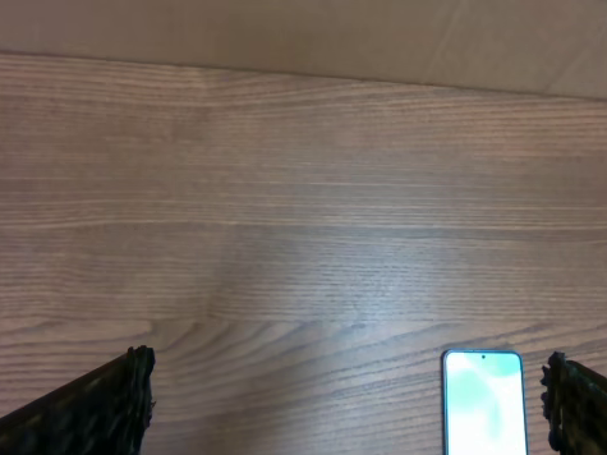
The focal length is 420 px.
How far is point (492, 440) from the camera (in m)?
0.366
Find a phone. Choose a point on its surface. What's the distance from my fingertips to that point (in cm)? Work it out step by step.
Where the fingertips would meet: at (348, 377), depth ≈ 9.5 cm
Phone: at (483, 376), depth ≈ 37.9 cm
Forward = object depth - fingertip depth = 37.9 - 9.5 = 28.4 cm
Right of the fingertips ≈ 12.1 cm
Down from the fingertips ≈ 10.0 cm
Straight-line distance = √(forward² + right² + down²) = √(28.4² + 12.1² + 10.0²) = 32.4 cm
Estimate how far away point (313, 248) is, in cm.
39.6
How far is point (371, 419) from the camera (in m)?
0.364
